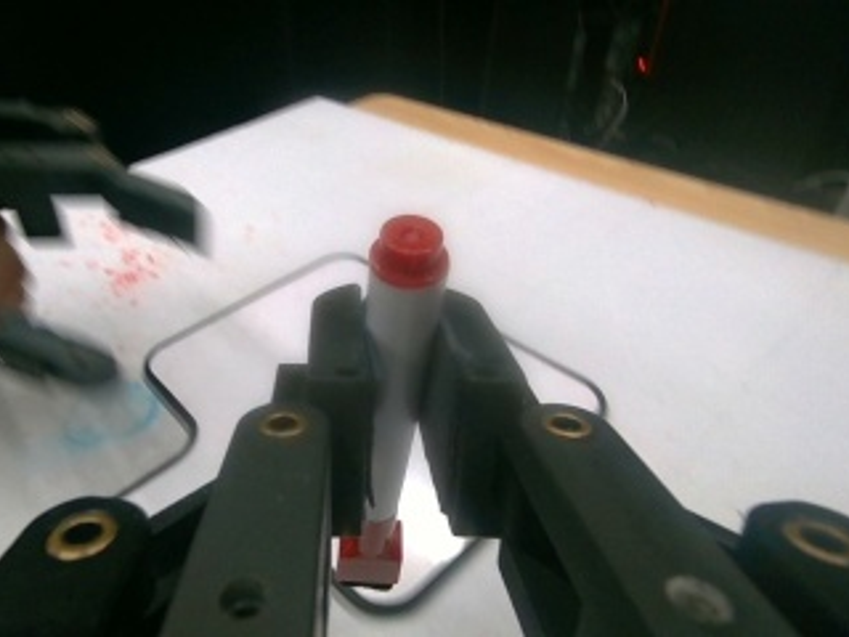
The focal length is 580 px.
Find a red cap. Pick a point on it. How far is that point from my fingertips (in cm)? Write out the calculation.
Where the fingertips would meet: at (389, 351), depth ≈ 11.2 cm
Red cap: at (409, 258), depth ≈ 8.3 cm
Forward = object depth − fingertip depth = 8.3 − 11.2 = -2.9 cm
Right of the fingertips ≈ 0.1 cm
Down from the fingertips ≈ -1.5 cm
Straight-line distance = √(forward² + right² + down²) = √((-2.9)² + 0.1² + (-1.5)²) = 3.3 cm
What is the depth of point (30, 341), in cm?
18.5
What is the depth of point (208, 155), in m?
0.564
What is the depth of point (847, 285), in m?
0.340
